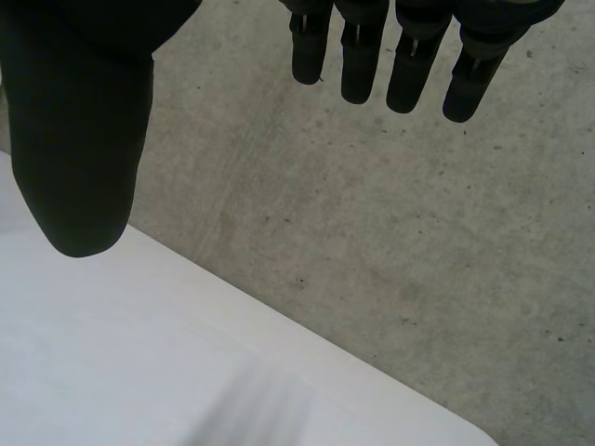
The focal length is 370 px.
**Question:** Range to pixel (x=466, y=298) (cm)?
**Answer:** 63.8 cm

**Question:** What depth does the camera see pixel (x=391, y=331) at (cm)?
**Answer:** 67.2 cm

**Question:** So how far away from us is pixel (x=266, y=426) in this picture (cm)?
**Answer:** 41.2 cm

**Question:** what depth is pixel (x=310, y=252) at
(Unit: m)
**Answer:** 0.692 m

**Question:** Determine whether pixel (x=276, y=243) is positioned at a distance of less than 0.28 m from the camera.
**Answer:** no

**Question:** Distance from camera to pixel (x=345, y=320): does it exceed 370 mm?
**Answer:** yes

